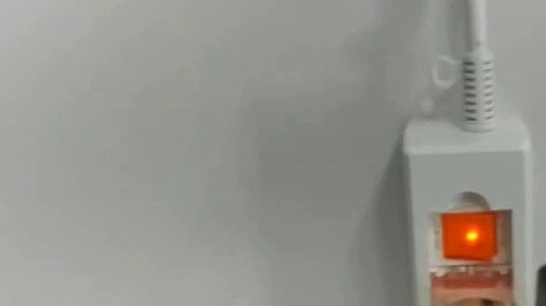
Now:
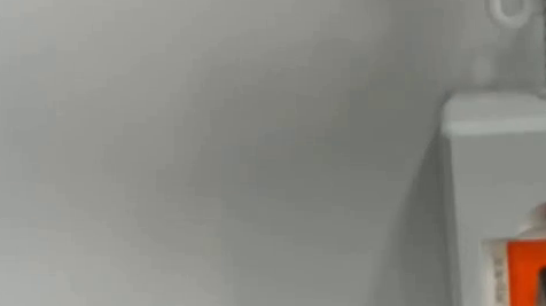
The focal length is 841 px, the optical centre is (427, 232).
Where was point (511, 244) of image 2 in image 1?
[443, 215]
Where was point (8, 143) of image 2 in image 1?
[117, 148]
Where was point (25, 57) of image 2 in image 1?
[132, 94]
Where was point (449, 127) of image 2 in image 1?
[407, 149]
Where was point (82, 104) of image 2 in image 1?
[168, 124]
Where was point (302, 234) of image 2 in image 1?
[309, 207]
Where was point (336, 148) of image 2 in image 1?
[333, 154]
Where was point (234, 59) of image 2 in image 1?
[269, 98]
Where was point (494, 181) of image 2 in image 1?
[433, 180]
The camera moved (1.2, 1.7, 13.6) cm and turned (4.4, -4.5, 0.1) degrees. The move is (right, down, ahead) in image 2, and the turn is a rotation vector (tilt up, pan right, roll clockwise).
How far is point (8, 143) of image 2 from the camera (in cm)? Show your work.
Match in image 1: (117, 148)
Lens distortion: small
Without the rotation = (117, 148) rotated by (-4.4, 4.5, -0.1) degrees = (191, 215)
Disparity in x = 191 - 8 = 183 px
Pixels from centre = 191 - 427 = -236 px
Depth = (focal length × move right - pixels from centre × move ahead) / disparity = (841 × 1.2 - (-236) × 13.6) / 183 = (1009.2 - (-3209.6)) / 183 = 4218.8 / 183 = 23.1 cm
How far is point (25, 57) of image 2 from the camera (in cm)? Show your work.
Match in image 1: (132, 94)
Lens distortion: small
Without the rotation = (132, 94) rotated by (-4.4, 4.5, -0.1) degrees = (207, 163)
Disparity in x = 207 - 25 = 182 px
Pixels from centre = 207 - 427 = -220 px
Depth = (focal length × move right - pixels from centre × move ahead) / disparity = (841 × 1.2 - (-220) × 13.6) / 182 = (1009.2 - (-2992)) / 182 = 4001.2 / 182 = 22.0 cm
